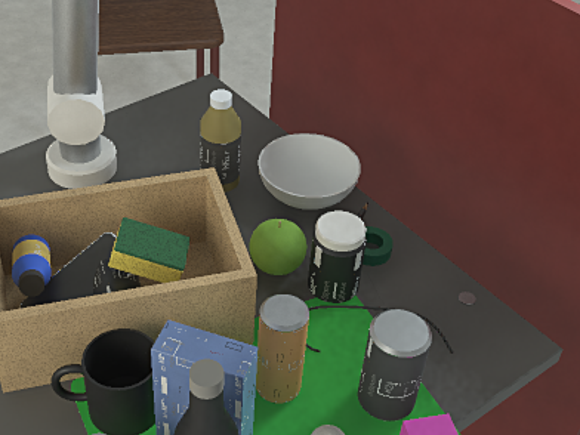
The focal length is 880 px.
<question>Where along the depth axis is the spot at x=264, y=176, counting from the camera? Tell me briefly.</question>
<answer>I'd estimate 1233 mm.</answer>
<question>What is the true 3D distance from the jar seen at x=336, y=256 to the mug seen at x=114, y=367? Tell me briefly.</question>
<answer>It comes to 295 mm.</answer>
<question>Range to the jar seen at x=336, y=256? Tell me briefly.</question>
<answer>I'd estimate 1070 mm.</answer>
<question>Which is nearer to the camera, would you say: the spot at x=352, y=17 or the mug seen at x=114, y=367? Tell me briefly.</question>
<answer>The mug seen at x=114, y=367 is nearer the lens.</answer>
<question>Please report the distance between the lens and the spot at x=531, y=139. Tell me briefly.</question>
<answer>1207 mm from the camera.</answer>
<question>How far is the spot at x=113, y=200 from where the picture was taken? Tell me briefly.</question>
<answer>1098 mm.</answer>
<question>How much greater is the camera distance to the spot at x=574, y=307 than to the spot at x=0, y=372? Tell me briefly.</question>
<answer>300 mm.</answer>
